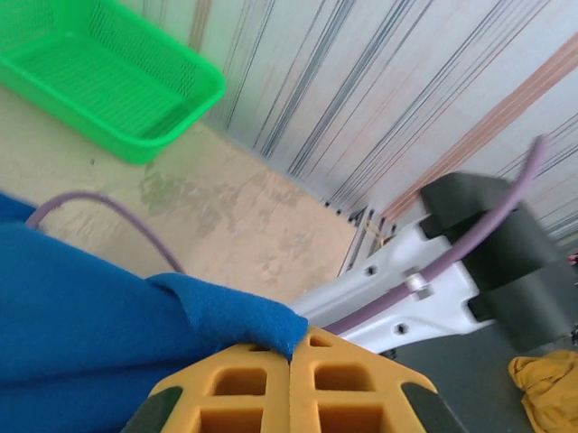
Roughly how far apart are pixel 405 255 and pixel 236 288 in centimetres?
39.5

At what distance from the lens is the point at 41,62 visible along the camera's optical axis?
2.059ft

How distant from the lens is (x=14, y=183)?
502 mm

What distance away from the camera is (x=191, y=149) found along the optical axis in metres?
0.664

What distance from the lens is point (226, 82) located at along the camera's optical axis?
2.340 ft

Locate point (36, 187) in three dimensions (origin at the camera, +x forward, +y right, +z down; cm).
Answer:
(51.1, -36.5, -4.0)

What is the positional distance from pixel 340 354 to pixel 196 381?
0.097 ft

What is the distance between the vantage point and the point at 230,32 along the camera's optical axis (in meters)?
0.642

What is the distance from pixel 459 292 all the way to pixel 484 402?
1.927ft

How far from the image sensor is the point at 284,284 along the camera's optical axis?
590mm

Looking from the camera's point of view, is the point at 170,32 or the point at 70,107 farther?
the point at 170,32

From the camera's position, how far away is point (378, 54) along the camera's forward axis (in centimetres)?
56.3

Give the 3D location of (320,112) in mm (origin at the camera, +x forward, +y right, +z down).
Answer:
(672, 66, -195)

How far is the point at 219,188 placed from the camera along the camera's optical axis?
641mm

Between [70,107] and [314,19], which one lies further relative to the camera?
[314,19]

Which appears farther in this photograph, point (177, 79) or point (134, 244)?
point (177, 79)

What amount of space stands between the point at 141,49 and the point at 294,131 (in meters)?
0.339

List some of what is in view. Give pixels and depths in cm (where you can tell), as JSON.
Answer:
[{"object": "blue cloth", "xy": [99, 317]}, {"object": "basket", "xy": [99, 77], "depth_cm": 66.3}]
